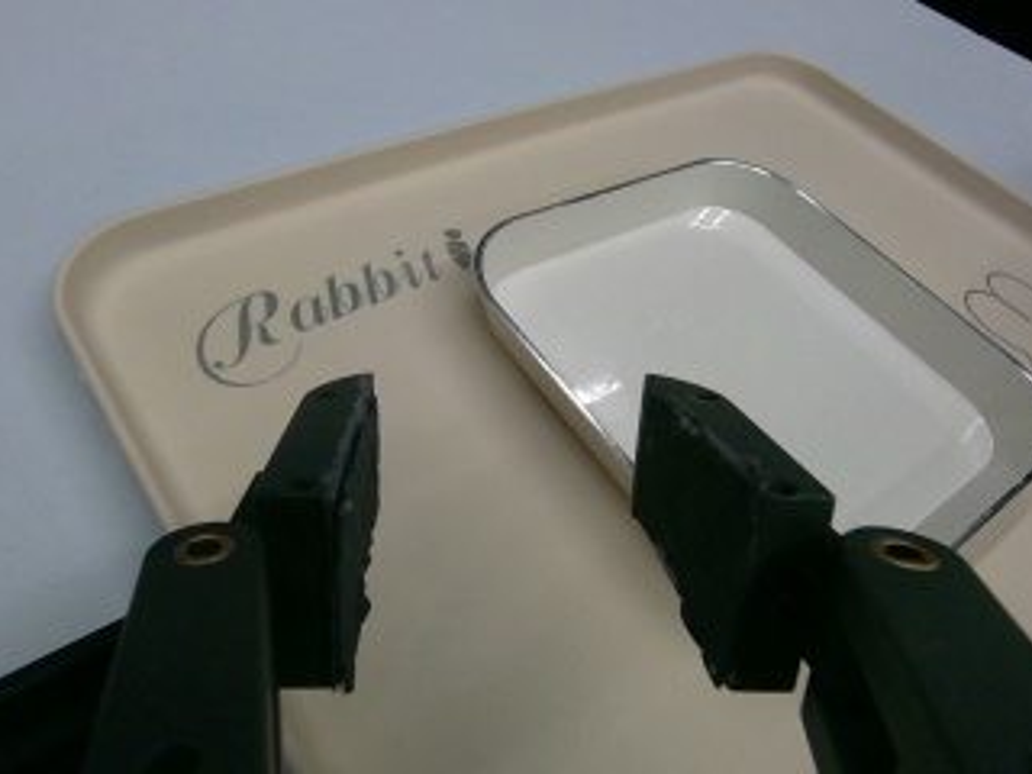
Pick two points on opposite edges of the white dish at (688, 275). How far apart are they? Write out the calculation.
True size ~ 16.5 cm
Opposite edges: (548, 206), (964, 539)
Size in the image = sqrt((964 - 548)**2 + (539 - 206)**2) = 533 px
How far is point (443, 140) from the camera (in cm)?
27.3
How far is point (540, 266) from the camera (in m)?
0.25
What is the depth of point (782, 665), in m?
0.08
